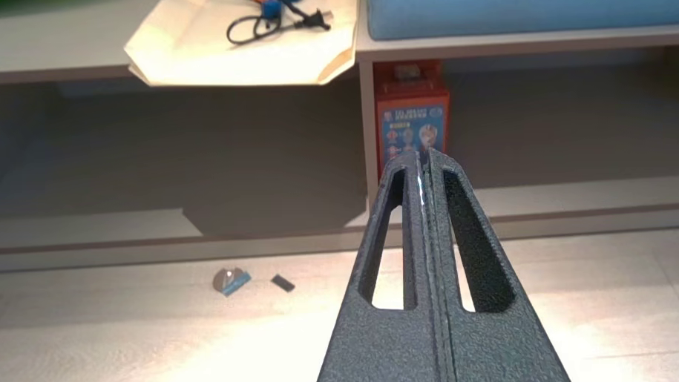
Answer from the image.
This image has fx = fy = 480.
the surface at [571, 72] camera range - 116 cm
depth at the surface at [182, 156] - 106 cm
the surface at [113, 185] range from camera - 102 cm
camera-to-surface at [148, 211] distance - 96 cm
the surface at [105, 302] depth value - 90 cm
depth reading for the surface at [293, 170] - 100 cm
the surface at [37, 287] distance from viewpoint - 94 cm
